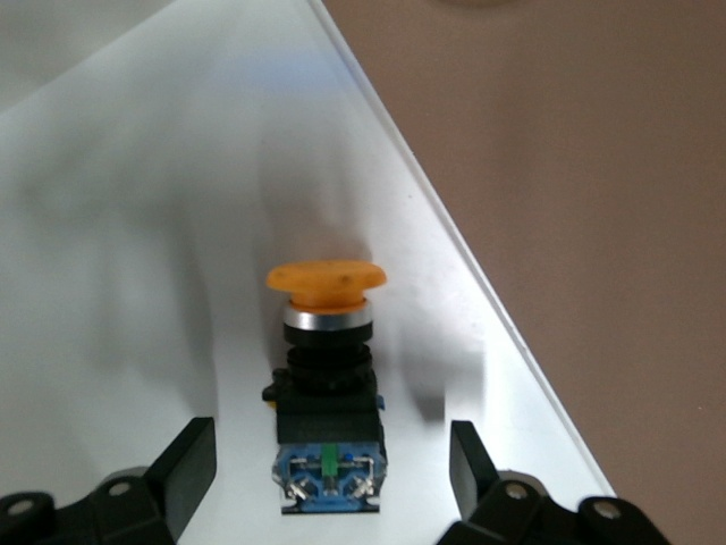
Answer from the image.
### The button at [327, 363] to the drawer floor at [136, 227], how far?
They're about 8.4 centimeters apart.

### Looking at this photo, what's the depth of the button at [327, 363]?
Maybe 14.4 centimeters.

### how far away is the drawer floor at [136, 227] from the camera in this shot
Close to 15.6 centimeters.

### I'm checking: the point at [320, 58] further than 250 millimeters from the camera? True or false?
False

